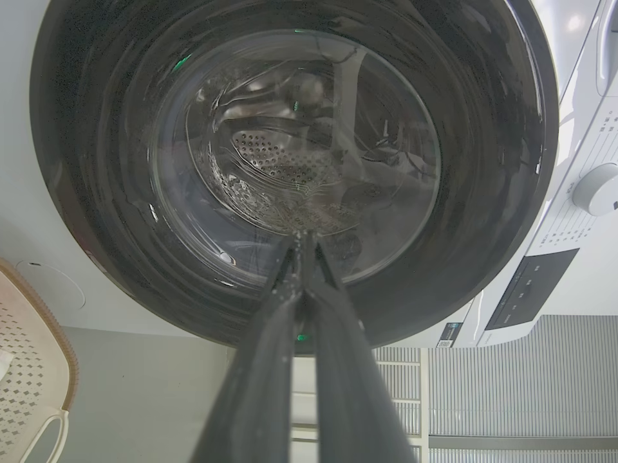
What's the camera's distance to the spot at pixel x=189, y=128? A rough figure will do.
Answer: 355 mm.
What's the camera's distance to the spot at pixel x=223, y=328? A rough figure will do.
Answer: 435 mm.
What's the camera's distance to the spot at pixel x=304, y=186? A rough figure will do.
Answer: 406 mm.
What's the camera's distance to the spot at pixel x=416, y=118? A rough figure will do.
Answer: 303 mm.
